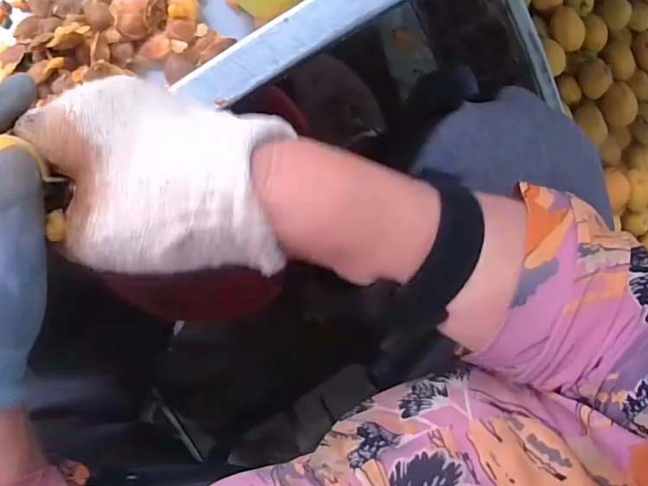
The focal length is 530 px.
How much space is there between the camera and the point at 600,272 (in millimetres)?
211

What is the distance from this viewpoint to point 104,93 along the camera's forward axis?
18.2 centimetres

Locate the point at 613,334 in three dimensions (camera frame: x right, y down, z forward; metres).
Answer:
(0.132, 0.040, 0.210)

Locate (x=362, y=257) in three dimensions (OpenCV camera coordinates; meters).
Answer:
(0.014, 0.005, 0.194)

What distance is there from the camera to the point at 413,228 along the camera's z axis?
195 millimetres

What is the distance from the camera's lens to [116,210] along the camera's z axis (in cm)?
17.6

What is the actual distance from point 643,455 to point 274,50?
0.824ft

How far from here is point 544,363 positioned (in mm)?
220

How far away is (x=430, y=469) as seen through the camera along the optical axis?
22.0 cm

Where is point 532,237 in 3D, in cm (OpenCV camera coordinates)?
(8.8, -0.2, 21.2)

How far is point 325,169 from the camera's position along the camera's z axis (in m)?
0.19

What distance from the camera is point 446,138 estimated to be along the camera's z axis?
0.32m

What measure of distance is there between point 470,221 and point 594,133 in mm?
413

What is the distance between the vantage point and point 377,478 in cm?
23.2
